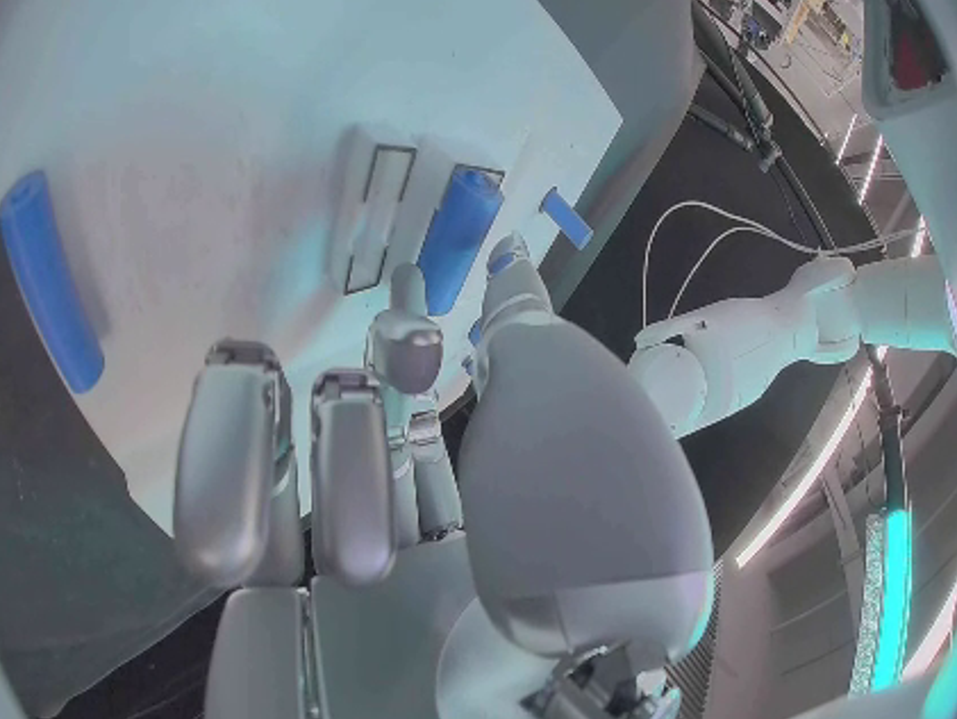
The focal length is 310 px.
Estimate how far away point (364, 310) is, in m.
0.163
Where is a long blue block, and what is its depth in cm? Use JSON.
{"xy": [455, 235], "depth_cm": 13.3}
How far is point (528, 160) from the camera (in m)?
0.182
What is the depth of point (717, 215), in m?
0.525
